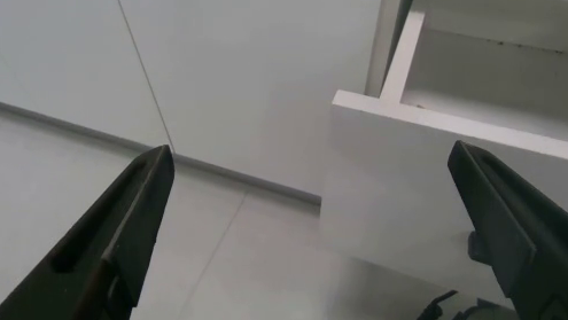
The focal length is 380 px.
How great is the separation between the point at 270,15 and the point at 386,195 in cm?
30.5

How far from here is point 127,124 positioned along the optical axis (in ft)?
2.56

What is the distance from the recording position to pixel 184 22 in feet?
1.80

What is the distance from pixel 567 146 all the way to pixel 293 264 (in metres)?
0.58

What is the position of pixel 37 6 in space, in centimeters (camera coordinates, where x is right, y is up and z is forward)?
(-40.6, 25.3, 62.3)

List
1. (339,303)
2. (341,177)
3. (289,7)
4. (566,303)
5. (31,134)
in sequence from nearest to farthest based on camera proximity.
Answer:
(566,303)
(341,177)
(289,7)
(339,303)
(31,134)

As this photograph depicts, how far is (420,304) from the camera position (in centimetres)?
69.2

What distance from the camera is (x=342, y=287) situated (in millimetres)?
716

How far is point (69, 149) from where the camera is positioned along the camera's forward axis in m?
0.94

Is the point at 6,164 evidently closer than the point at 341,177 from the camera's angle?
No

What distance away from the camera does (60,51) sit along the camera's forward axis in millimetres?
685

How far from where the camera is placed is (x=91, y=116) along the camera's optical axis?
2.642 feet

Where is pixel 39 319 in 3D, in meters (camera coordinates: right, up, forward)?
(-0.045, -0.029, 0.067)

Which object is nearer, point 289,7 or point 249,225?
point 289,7

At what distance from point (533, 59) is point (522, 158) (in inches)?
18.62

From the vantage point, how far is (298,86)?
1.849ft

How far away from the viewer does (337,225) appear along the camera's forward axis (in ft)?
1.22

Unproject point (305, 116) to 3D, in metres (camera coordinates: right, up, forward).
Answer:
(0.034, 0.070, 0.603)

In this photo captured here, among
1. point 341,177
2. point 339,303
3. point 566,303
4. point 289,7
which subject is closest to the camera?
point 566,303

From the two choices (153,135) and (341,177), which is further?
(153,135)

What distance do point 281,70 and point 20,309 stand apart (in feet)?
1.68

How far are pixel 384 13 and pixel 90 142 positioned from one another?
80.6 cm

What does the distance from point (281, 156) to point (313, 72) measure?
20.0 centimetres
